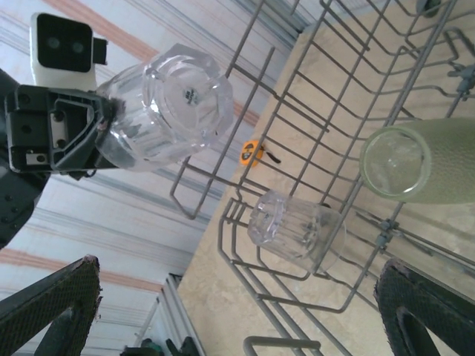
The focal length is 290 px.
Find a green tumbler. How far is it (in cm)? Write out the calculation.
Position in the image: (416, 161)
Endpoints: (417, 121), (417, 202)
Apparent size = 202 − 121 = 81 px
Real size ≈ 6.1 cm
Distance = focal length × real size / apparent size = 290 × 6.1 / 81 = 21.8 cm
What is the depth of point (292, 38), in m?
0.76
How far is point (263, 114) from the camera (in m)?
0.71
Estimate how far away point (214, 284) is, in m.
0.60
